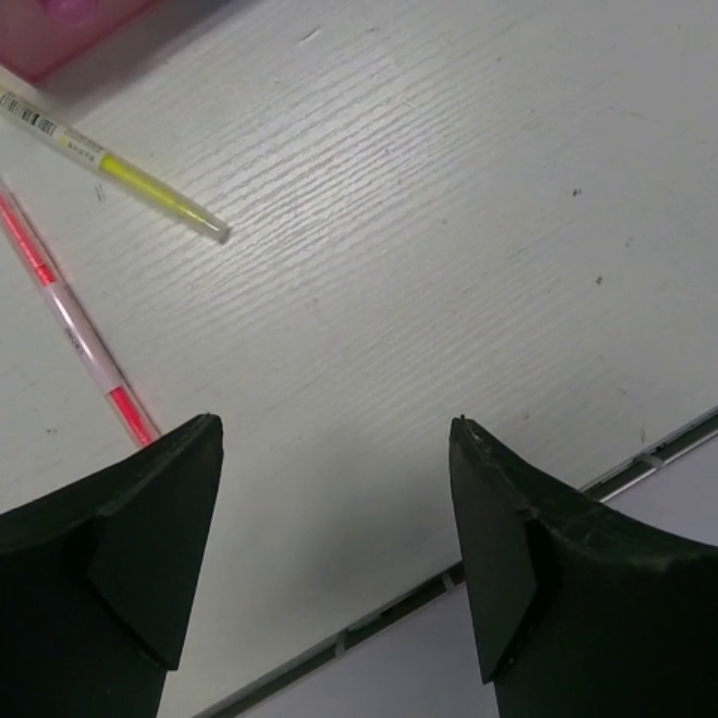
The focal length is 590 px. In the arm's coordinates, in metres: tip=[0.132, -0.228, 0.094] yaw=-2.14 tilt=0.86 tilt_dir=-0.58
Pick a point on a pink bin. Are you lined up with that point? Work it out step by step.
Pink bin: pixel (30, 36)
Where the gripper would land if it went straight down: (340, 401)
Gap right in the image ≈ -0.110 m
Gap up in the image ≈ 0.133 m
Image right, in the arm's axes = (cos(yaw), sin(yaw)) = (cos(-2.14), sin(-2.14)) = (-0.539, -0.842)
Image up, in the arm's axes = (-sin(yaw), cos(yaw)) = (0.842, -0.539)
Move = gap right × image right + gap up × image up = -0.110 × (-0.539, -0.842) + 0.133 × (0.842, -0.539) = (0.171, 0.021) m
New position = tip + move = (0.132, -0.228) + (0.171, 0.021) = (0.303, -0.207) m
Length of the move = √(0.171² + 0.021²) = 0.172 m
Lined up (within 0.02 m)? 0.172 ≥ 0.02, so no
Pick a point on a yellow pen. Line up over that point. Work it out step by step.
Yellow pen: pixel (54, 133)
Where the gripper would land if it went straight down: (340, 401)
Gap right in the image ≈ -0.111 m
Gap up in the image ≈ 0.106 m
Image right, in the arm's axes = (cos(yaw), sin(yaw)) = (cos(-2.14), sin(-2.14)) = (-0.539, -0.842)
Image up, in the arm's axes = (-sin(yaw), cos(yaw)) = (0.842, -0.539)
Move = gap right × image right + gap up × image up = -0.111 × (-0.539, -0.842) + 0.106 × (0.842, -0.539) = (0.149, 0.036) m
New position = tip + move = (0.132, -0.228) + (0.149, 0.036) = (0.281, -0.192) m
Length of the move = √(0.149² + 0.036²) = 0.153 m
Lined up before the move (within 0.02 m)? 0.153 ≥ 0.02, so no
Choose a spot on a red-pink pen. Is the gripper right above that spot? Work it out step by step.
Red-pink pen: pixel (77, 328)
Where the gripper would land if it went straight down: (340, 401)
Gap right in the image ≈ -0.106 m
Gap up in the image ≈ 0.030 m
Image right, in the arm's axes = (cos(yaw), sin(yaw)) = (cos(-2.14), sin(-2.14)) = (-0.539, -0.842)
Image up, in the arm's axes = (-sin(yaw), cos(yaw)) = (0.842, -0.539)
Move = gap right × image right + gap up × image up = -0.106 × (-0.539, -0.842) + 0.030 × (0.842, -0.539) = (0.082, 0.073) m
New position = tip + move = (0.132, -0.228) + (0.082, 0.073) = (0.214, -0.155) m
Length of the move = √(0.082² + 0.073²) = 0.110 m
Lined up (within 0.02 m)? 0.110 ≥ 0.02, so no
